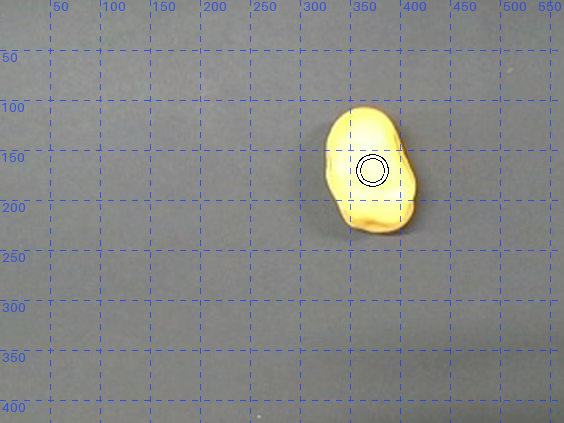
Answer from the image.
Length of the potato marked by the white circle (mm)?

Probably 98 mm.

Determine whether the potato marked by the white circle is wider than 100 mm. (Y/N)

N

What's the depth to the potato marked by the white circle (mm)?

About 546 mm from the camera.

